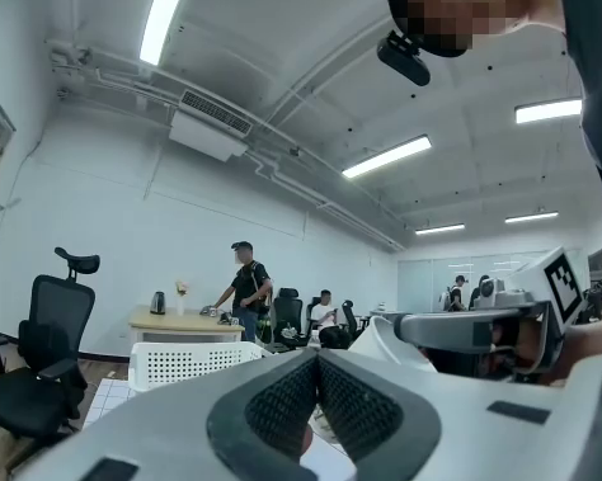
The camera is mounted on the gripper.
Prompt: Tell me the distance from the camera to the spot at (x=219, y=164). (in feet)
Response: The estimated depth of the spot at (x=219, y=164) from the camera is 9.2ft.

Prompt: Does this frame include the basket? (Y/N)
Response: Y

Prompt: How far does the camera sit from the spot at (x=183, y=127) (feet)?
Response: Seen from the camera, the spot at (x=183, y=127) lies at a depth of 6.5ft.

